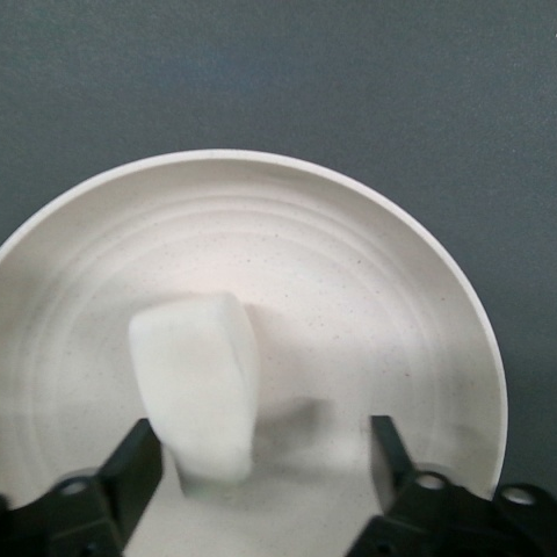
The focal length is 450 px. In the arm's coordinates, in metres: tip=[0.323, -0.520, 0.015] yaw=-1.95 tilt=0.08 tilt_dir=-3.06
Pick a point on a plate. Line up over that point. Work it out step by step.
Plate: at (373, 325)
Spot straight below the gripper: (268, 424)
Error right in the image ≈ 0.042 m
Error up in the image ≈ 0.043 m
Image right, in the arm's axes = (cos(yaw), sin(yaw)) = (cos(-1.95), sin(-1.95)) = (-0.370, -0.929)
Image up, in the arm's axes = (-sin(yaw), cos(yaw)) = (0.929, -0.370)
Move = error right × image right + error up × image up = 0.042 × (-0.370, -0.929) + 0.043 × (0.929, -0.370) = (0.024, -0.055) m
Goal = tip + move = (0.323, -0.520) + (0.024, -0.055) = (0.347, -0.575) m
Length of the move = √(0.024² + (-0.055)²) = 0.060 m
Lined up to begin with (within 0.02 m)? 0.060 ≥ 0.02, so no
